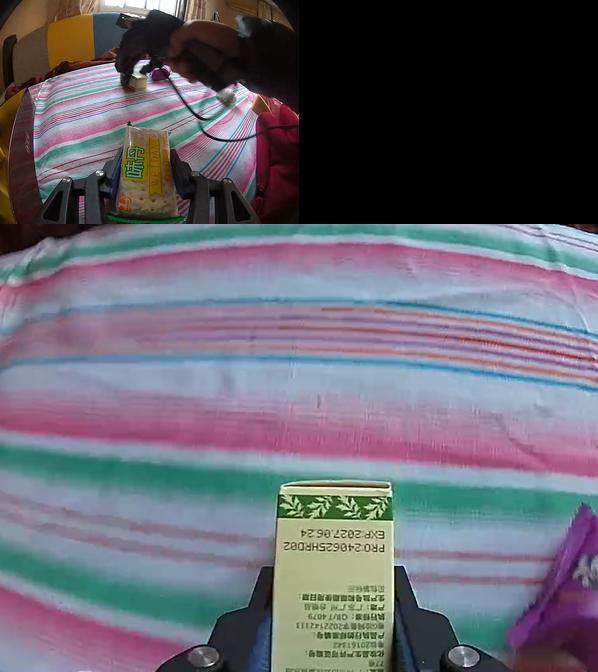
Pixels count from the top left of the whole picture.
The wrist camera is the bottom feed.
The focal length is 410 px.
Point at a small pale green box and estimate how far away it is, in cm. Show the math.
Position in the image: (333, 618)
Edge pixels: (271, 617), (394, 621)
Span in the image = sqrt((394 - 271)^2 + (621 - 617)^2) = 123 px
Actual span ≈ 2.9 cm
Distance = focal length * actual span / span in the image = 410 * 2.9 / 123 = 9.7 cm
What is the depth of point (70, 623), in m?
0.124
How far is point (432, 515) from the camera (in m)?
0.132
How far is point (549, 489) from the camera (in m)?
0.132
